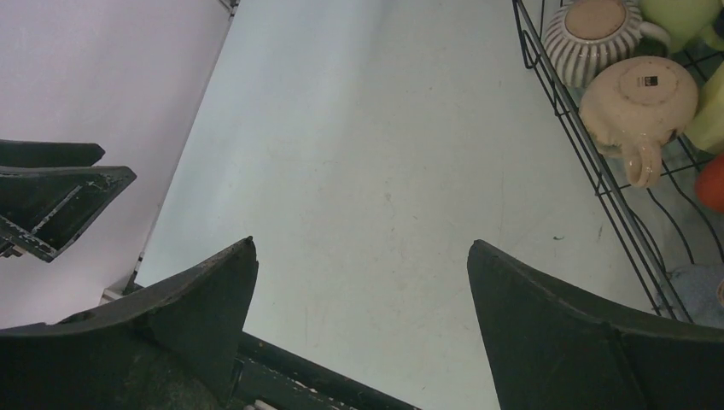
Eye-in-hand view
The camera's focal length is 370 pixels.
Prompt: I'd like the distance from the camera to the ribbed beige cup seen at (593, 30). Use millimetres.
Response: 406 mm

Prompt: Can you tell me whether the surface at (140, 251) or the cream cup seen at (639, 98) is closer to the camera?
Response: The cream cup seen at (639, 98)

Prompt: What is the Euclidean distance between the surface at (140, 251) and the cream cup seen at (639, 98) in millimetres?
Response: 941 mm

